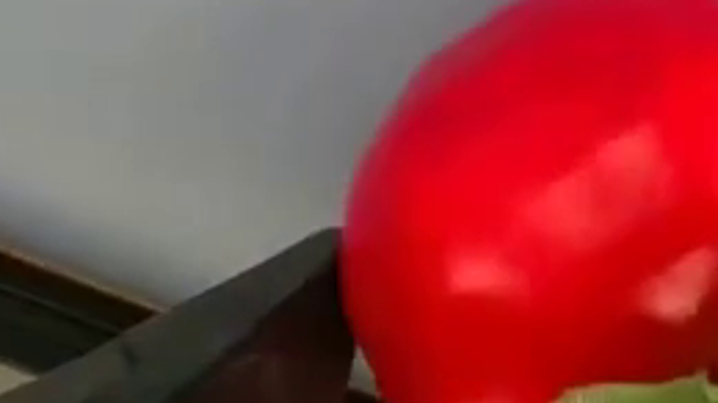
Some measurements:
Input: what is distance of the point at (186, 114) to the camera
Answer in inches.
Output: About 5.9 in from the camera.
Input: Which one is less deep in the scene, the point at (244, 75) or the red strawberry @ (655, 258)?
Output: The red strawberry @ (655, 258) is closer.
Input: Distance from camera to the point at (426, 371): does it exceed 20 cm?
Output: no
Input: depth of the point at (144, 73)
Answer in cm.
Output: Depth: 14.6 cm.
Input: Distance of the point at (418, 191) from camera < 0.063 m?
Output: no
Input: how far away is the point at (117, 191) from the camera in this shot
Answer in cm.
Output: That's 16.0 cm.
